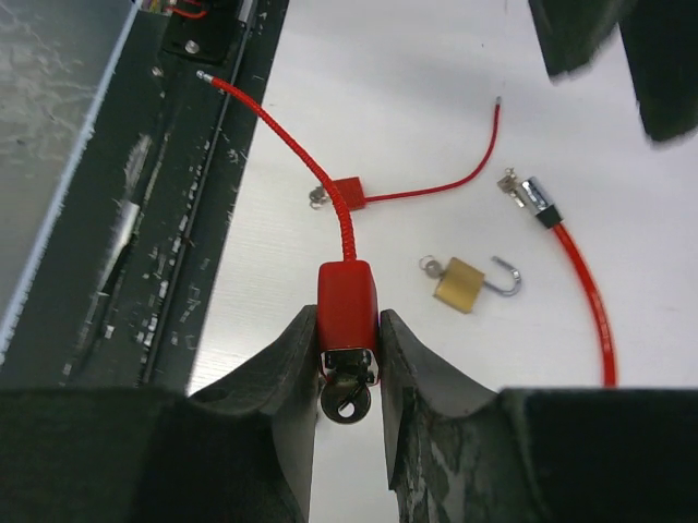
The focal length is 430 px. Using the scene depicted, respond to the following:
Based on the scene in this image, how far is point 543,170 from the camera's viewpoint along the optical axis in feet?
1.694

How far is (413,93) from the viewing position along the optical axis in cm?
52.0

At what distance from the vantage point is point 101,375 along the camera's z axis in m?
0.382

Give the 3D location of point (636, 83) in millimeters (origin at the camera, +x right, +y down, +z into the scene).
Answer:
(97, -63, 144)

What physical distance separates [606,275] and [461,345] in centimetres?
20.1

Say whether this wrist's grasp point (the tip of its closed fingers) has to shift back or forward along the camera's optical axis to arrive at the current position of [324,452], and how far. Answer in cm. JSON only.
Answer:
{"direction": "forward", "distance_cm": 24.4}

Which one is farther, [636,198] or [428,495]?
[636,198]

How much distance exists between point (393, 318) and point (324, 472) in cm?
31.2

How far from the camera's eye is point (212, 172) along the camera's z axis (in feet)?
1.530

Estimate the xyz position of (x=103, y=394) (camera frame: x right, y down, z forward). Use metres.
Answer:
(-0.021, 0.011, 0.035)

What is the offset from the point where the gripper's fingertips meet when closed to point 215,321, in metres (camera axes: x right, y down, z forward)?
(-0.132, 0.035, 0.263)

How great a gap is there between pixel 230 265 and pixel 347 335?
0.330 m

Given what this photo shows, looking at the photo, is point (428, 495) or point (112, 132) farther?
point (112, 132)

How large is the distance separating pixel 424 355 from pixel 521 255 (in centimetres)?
41.9

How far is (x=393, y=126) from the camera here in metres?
0.502

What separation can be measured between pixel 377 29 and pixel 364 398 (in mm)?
536

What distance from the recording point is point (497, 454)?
0.128ft

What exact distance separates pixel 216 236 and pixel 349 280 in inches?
13.59

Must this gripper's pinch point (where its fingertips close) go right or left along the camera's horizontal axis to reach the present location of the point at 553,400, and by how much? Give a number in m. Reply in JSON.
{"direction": "right", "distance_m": 0.017}

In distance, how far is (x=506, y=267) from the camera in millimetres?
471

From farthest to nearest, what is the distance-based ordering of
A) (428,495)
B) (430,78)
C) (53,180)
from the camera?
1. (430,78)
2. (53,180)
3. (428,495)

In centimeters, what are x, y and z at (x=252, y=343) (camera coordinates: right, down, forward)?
(-9.7, 7.5, 41.2)

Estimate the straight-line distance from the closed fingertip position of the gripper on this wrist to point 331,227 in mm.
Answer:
313

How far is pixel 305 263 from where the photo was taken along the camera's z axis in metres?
0.441

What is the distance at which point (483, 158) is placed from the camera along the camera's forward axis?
50.8 centimetres

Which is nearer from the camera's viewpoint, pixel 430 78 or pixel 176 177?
pixel 176 177

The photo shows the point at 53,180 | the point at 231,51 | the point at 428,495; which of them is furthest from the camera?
the point at 231,51
